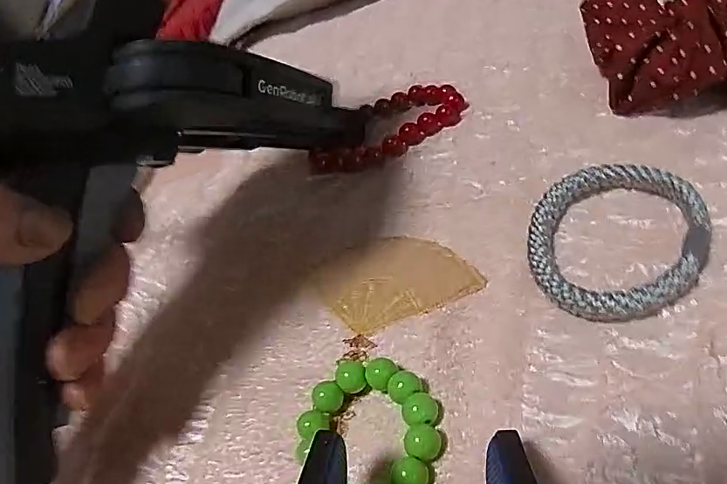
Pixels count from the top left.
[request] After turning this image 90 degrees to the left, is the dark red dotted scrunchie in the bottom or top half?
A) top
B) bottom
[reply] A) top
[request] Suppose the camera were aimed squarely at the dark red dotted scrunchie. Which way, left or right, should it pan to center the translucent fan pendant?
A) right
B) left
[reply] B) left
